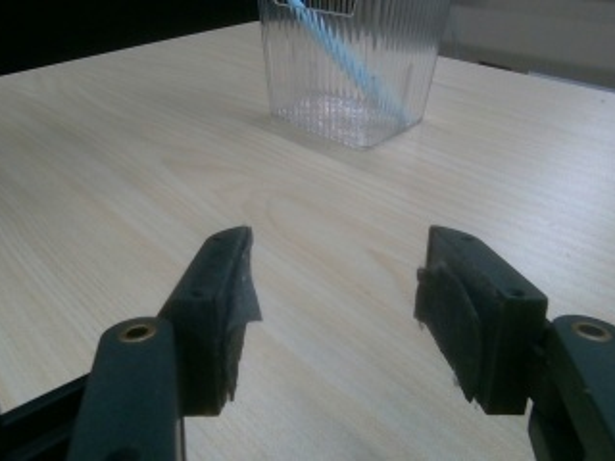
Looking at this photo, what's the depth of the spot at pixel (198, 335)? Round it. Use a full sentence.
Seen from the camera, the spot at pixel (198, 335) lies at a depth of 7 centimetres.
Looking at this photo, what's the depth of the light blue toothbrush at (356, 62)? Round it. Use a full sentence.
Seen from the camera, the light blue toothbrush at (356, 62) lies at a depth of 26 centimetres.
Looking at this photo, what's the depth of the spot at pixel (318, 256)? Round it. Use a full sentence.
Seen from the camera, the spot at pixel (318, 256) lies at a depth of 21 centimetres.
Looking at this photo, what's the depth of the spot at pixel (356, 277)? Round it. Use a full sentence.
Seen from the camera, the spot at pixel (356, 277) lies at a depth of 20 centimetres.
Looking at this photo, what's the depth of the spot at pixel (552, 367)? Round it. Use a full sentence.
Seen from the camera, the spot at pixel (552, 367) lies at a depth of 6 centimetres.
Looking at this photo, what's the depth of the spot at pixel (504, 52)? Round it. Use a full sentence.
Seen from the camera, the spot at pixel (504, 52) lies at a depth of 155 centimetres.
